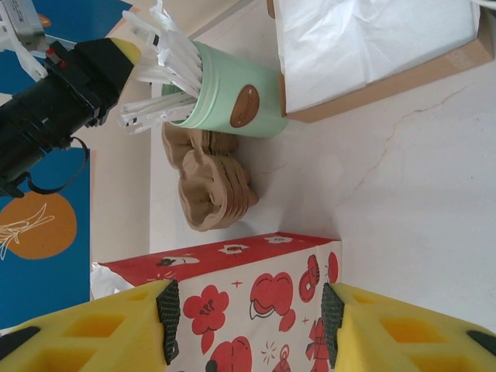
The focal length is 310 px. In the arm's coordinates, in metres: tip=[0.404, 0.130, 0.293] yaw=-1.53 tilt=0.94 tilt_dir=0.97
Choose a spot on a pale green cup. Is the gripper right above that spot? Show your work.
Pale green cup: at (225, 97)
Where the gripper would land: (471, 230)
Gap right in the image ≈ -0.216 m
Gap up in the image ≈ 0.150 m
Image right, in the arm's axes = (cos(yaw), sin(yaw)) = (cos(-1.53), sin(-1.53)) = (0.041, -0.999)
Image up, in the arm's axes = (-sin(yaw), cos(yaw)) = (0.999, 0.041)
Move = gap right × image right + gap up × image up = -0.216 × (0.041, -0.999) + 0.150 × (0.999, 0.041) = (0.141, 0.222) m
Target = tip + move = (0.404, 0.130) + (0.141, 0.222) = (0.545, 0.352) m
Length of the move = √(0.141² + 0.222²) = 0.263 m
Lined up (within 0.02 m)? 0.263 ≥ 0.02, so no
